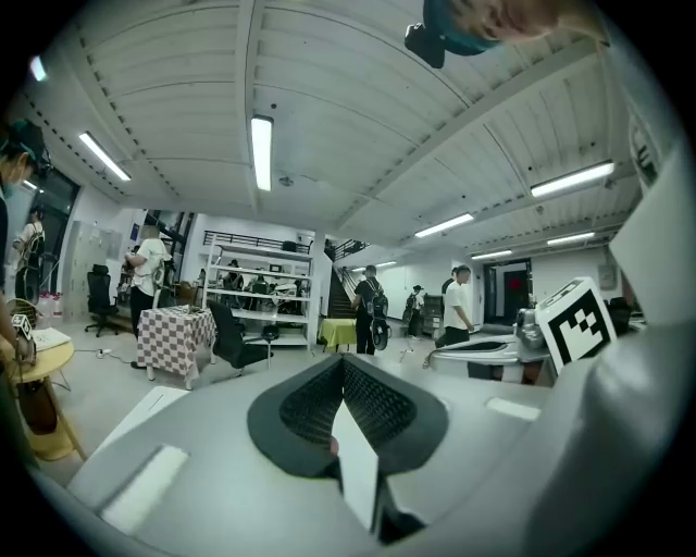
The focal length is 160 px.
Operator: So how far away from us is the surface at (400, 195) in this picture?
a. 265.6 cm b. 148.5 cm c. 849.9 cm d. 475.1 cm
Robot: a
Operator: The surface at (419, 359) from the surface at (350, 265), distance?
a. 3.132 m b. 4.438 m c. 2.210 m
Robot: b
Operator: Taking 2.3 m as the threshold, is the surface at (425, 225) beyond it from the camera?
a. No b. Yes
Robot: b
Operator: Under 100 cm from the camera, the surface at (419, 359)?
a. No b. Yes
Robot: a
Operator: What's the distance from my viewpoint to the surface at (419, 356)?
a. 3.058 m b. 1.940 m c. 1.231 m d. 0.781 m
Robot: a
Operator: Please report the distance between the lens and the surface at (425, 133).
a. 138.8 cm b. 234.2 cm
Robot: a
